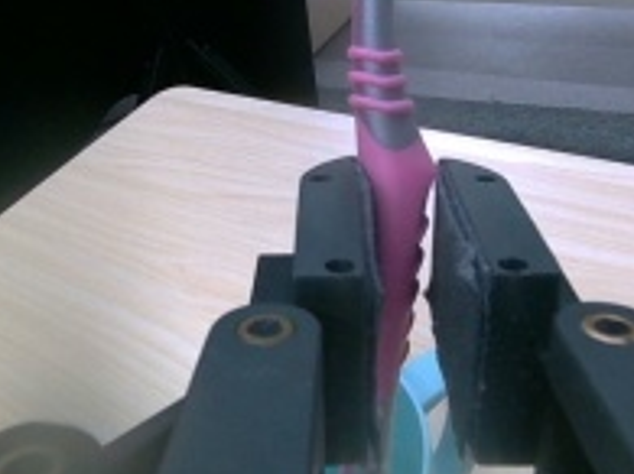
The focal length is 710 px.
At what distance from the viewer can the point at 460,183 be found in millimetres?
96

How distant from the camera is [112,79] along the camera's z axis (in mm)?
1385

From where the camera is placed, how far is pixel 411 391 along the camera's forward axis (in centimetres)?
23.1

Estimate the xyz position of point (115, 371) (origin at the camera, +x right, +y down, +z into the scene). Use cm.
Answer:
(-11.0, 7.3, 39.7)

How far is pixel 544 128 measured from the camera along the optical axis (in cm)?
158.9

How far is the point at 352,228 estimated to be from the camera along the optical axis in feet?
0.28

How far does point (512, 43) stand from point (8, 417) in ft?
4.67

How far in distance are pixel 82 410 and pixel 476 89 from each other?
1505 mm

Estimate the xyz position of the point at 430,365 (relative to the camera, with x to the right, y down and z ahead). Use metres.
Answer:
(0.039, 0.043, 0.242)

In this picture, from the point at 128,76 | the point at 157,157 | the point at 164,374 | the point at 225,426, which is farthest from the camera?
the point at 128,76

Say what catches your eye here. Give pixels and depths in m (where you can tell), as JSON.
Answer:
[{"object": "teal mug", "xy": [424, 462]}, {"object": "pink toothbrush", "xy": [388, 137], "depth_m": 0.100}]

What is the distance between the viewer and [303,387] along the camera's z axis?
0.207ft

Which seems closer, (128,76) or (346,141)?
(346,141)

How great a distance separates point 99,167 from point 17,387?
8.24 inches

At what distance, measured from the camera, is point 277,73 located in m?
1.53

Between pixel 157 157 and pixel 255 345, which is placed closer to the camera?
pixel 255 345

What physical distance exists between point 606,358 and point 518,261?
0.01 meters

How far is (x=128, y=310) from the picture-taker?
1.415 feet
